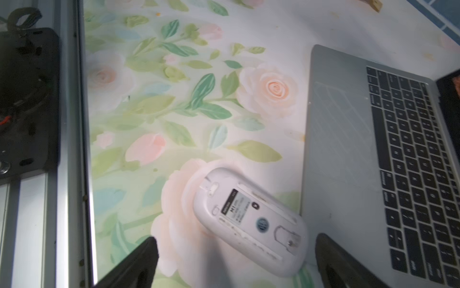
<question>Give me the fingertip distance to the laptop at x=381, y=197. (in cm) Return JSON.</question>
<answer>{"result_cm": 20.1}</answer>
